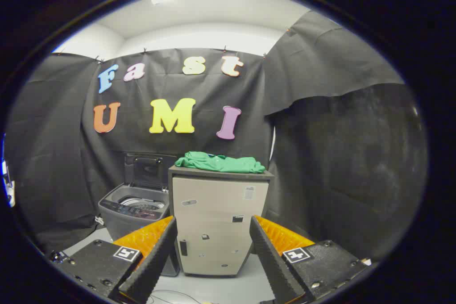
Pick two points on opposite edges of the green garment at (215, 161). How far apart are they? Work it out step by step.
Real size: about 34.1 cm
Edges: (178, 158), (265, 167)
Size in the image = sqrt((265 - 178)^2 + (167 - 158)^2) = 87 px
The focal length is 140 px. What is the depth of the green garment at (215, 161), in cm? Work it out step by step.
Distance from the camera = focal length * real size / size in the image = 140 * 34.1 / 87 = 54.9 cm
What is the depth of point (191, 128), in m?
1.055
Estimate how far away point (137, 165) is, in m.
0.775
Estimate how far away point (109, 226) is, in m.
0.506
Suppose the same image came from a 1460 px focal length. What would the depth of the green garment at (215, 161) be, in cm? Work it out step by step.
Distance from the camera = focal length * real size / size in the image = 1460 * 34.1 / 87 = 572.3 cm
